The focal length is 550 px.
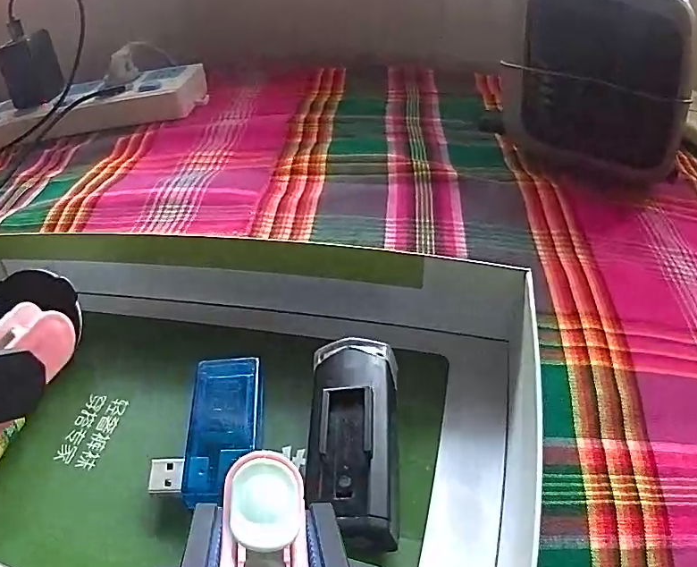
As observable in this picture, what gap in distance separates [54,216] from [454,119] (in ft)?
0.917

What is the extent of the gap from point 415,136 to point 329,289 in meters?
0.196

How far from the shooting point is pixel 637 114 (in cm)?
28.5

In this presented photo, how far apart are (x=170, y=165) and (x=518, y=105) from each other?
22.2 cm

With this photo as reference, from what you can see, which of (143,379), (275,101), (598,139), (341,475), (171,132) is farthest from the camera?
(275,101)

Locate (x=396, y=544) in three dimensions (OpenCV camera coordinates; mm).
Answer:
(15, 68, 135)

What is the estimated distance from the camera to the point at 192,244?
0.207 m

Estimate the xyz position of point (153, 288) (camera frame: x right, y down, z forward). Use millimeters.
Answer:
(-81, 1, 219)

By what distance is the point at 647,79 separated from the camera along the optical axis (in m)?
0.271

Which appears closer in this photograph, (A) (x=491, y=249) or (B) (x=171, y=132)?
(A) (x=491, y=249)

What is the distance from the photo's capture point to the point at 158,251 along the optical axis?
0.692ft

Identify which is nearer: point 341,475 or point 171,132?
point 341,475

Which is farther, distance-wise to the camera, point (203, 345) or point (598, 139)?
point (598, 139)

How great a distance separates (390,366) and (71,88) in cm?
43.4

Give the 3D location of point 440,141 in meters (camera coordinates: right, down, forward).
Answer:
(0.062, -0.095, 0.356)

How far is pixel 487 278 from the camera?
19.0 cm

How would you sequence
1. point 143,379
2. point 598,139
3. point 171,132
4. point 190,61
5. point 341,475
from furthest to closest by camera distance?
point 190,61
point 171,132
point 598,139
point 143,379
point 341,475

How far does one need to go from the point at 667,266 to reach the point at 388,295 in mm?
164

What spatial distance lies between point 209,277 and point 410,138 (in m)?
0.202

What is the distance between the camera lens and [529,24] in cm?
28.4

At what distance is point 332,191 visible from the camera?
0.302 meters

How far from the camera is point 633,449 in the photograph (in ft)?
0.560

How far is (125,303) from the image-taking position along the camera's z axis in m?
0.225
